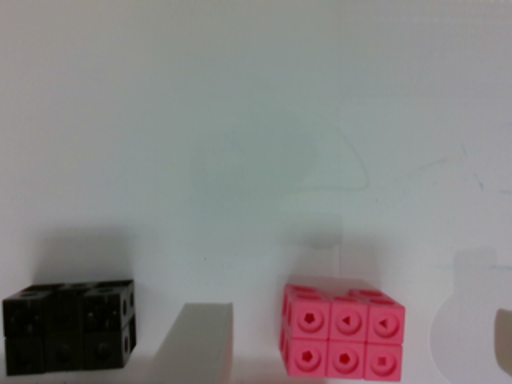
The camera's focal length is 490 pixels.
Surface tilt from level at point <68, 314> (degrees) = 8 deg
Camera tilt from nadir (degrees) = 4 deg
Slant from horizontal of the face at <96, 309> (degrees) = 2 deg
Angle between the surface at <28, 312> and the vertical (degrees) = 87 deg
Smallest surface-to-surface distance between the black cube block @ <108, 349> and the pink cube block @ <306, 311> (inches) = 3 inches
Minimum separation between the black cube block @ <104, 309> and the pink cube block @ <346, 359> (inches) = 4 inches
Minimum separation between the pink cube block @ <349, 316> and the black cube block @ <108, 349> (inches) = 4 inches
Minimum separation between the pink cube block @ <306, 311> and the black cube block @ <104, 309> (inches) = 3 inches
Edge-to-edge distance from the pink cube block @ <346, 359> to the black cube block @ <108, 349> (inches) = 4 inches
